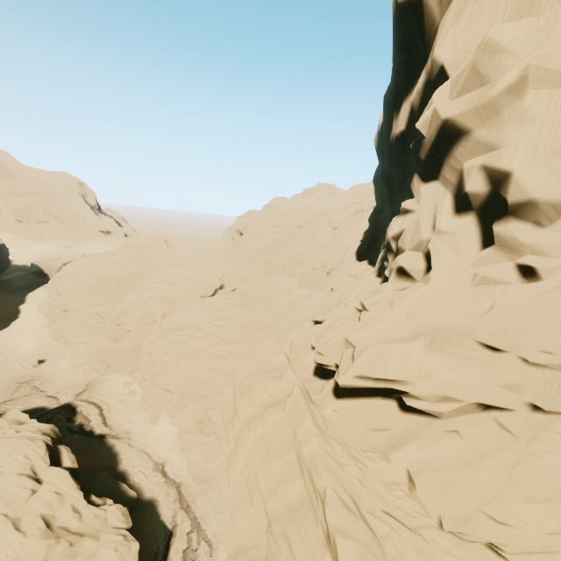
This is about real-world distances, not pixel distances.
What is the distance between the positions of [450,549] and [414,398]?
325cm

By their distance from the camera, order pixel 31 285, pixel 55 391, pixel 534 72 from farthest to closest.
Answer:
pixel 31 285, pixel 55 391, pixel 534 72

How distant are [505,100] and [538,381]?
20.9ft

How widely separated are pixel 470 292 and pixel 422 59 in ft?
22.0

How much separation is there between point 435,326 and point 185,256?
4415 cm

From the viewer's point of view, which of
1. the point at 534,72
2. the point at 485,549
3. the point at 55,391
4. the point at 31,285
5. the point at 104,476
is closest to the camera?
the point at 534,72

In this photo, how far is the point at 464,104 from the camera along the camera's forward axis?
6277mm

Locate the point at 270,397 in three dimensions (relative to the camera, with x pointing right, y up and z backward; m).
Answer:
(-0.37, -4.34, -10.41)

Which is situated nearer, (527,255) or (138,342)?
(527,255)

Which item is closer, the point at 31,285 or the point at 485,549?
the point at 485,549

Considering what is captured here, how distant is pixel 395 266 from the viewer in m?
9.27

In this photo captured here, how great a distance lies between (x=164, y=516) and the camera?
20828 millimetres

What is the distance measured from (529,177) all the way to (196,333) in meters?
29.2

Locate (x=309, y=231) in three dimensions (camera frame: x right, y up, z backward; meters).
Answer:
(4.57, 7.57, -43.62)

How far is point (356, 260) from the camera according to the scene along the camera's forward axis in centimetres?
1681

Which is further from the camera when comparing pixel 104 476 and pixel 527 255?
pixel 104 476

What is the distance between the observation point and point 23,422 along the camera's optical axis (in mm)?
21844

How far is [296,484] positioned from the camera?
818cm

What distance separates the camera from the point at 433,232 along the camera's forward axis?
26.5ft

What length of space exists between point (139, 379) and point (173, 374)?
7.58 meters

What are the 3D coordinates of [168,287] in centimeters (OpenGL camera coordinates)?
(-1458, -97, -3659)

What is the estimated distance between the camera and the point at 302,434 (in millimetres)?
8125

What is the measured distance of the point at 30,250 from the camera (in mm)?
73938
